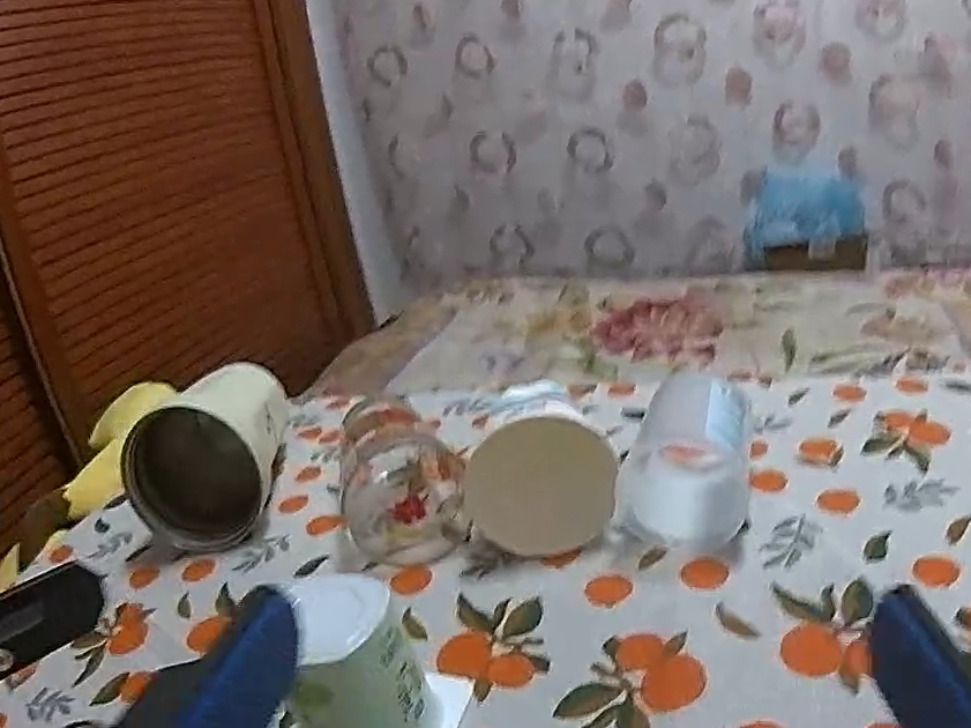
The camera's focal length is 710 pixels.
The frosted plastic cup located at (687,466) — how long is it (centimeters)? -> 8.6 cm.
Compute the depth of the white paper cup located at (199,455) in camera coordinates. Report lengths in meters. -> 0.413 m.
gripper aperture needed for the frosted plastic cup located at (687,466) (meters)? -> 0.051 m.
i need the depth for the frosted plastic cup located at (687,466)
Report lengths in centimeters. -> 30.2 cm.
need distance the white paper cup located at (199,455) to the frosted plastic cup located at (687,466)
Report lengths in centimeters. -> 31.5 cm.
